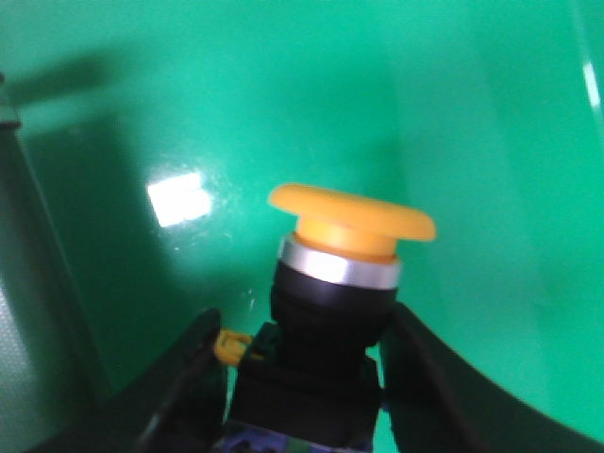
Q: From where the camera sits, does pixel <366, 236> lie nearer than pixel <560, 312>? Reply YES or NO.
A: YES
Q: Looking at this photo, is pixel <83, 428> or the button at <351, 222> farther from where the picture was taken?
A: the button at <351, 222>
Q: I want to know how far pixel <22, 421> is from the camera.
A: 0.114 m
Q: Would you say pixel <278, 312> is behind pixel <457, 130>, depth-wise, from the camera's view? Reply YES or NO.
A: NO
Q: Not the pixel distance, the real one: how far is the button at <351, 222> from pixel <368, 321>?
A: 0.022 m
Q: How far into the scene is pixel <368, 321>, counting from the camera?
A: 0.098 m
